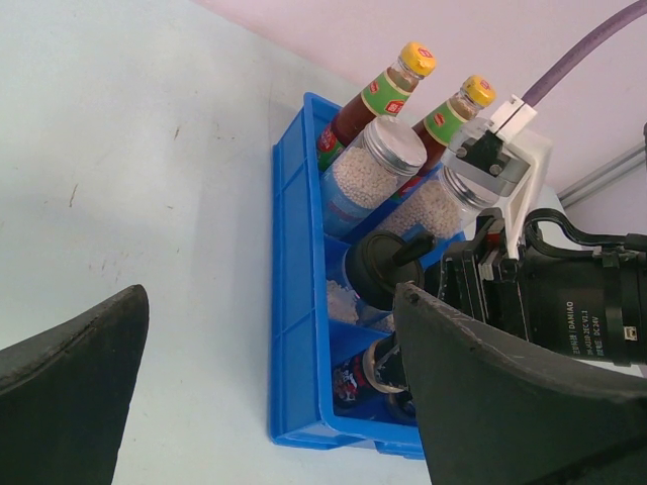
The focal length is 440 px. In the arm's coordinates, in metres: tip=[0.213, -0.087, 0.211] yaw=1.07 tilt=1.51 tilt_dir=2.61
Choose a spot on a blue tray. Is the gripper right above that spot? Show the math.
Blue tray: at (315, 341)
Where the gripper would land: (130, 424)
Gap right in the image ~ 0.102 m
Gap up in the image ~ 0.050 m
Image right, in the arm's axes = (cos(yaw), sin(yaw)) = (cos(1.07), sin(1.07)) = (0.480, 0.877)
Image up, in the arm's axes = (-sin(yaw), cos(yaw)) = (-0.877, 0.480)
Move = gap right * image right + gap up * image up = 0.102 * (0.480, 0.877) + 0.050 * (-0.877, 0.480) = (0.005, 0.113) m
Goal = tip + move = (0.213, -0.087) + (0.005, 0.113) = (0.218, 0.026) m
Length of the move = sqrt(0.005**2 + 0.113**2) = 0.113 m
Lined up (within 0.02 m)? 0.113 >= 0.02, so no
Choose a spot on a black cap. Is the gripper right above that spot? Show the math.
Black cap: at (381, 260)
Where the gripper would land: (130, 424)
Gap right in the image ~ 0.144 m
Gap up in the image ~ 0.112 m
Image right, in the arm's axes = (cos(yaw), sin(yaw)) = (cos(1.07), sin(1.07)) = (0.480, 0.877)
Image up, in the arm's axes = (-sin(yaw), cos(yaw)) = (-0.877, 0.480)
Move = gap right * image right + gap up * image up = 0.144 * (0.480, 0.877) + 0.112 * (-0.877, 0.480) = (-0.029, 0.180) m
Goal = tip + move = (0.213, -0.087) + (-0.029, 0.180) = (0.184, 0.093) m
Length of the move = sqrt((-0.029)**2 + 0.180**2) = 0.182 m
Lined up (within 0.02 m)? 0.182 >= 0.02, so no
